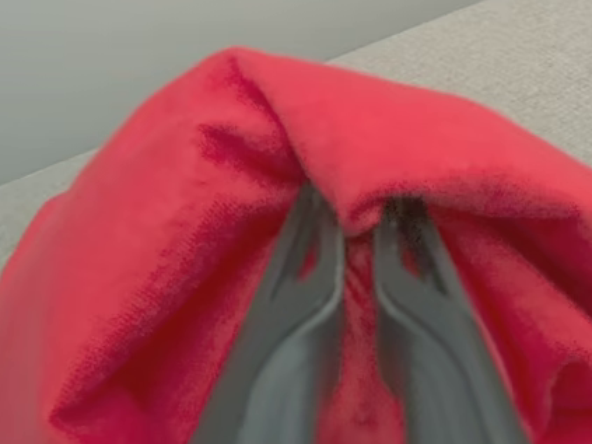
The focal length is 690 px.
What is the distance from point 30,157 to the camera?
59.8 centimetres

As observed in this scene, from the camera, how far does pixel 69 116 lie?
23.25 inches

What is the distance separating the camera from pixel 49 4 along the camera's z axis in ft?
1.670

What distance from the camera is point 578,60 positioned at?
464mm

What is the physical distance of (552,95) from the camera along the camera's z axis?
1.419 feet

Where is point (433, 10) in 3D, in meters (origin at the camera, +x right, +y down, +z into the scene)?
(0.148, -0.228, 0.710)

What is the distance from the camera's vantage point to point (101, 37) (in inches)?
21.60

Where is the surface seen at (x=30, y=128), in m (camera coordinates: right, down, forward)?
(-0.224, -0.080, 0.580)

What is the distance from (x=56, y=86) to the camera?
562mm

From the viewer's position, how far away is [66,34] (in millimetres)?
533

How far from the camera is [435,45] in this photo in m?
0.485
